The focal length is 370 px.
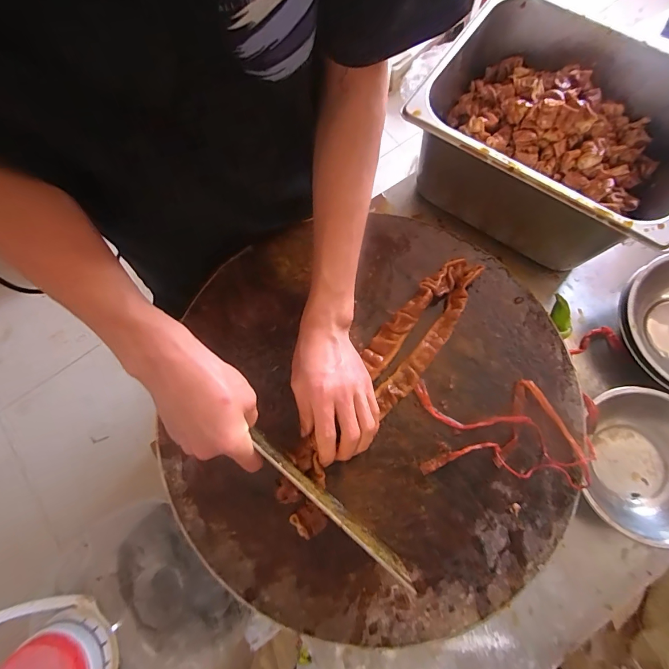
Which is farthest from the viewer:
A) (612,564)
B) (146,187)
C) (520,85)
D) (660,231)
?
(520,85)

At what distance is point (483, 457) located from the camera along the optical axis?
1.263 feet

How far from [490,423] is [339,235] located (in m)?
0.250

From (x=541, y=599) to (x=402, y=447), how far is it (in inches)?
9.72

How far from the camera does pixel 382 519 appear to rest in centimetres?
37.1

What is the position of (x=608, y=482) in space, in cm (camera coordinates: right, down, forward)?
(33.8, 18.3, 45.4)

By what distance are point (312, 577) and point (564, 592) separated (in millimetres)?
299

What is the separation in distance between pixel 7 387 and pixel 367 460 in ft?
5.157

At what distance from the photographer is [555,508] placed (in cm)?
37.2

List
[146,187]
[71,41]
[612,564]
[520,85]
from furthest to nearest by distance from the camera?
1. [520,85]
2. [612,564]
3. [146,187]
4. [71,41]

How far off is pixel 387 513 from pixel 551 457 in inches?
7.06

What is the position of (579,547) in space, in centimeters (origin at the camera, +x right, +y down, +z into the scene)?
(29.2, 25.4, 43.9)

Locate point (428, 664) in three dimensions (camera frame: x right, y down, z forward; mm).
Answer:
(104, 364, 407)

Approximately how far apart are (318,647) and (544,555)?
10.68 inches

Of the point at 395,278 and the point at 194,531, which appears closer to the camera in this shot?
the point at 194,531

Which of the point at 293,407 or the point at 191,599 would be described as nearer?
the point at 293,407

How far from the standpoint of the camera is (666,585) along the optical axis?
607 mm

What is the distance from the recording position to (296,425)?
402 mm

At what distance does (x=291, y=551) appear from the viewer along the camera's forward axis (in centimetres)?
36.9

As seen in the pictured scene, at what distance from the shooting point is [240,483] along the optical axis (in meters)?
0.381

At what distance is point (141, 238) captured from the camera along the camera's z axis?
14.92 inches

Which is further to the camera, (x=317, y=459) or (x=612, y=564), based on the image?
(x=612, y=564)

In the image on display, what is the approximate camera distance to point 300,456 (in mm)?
385
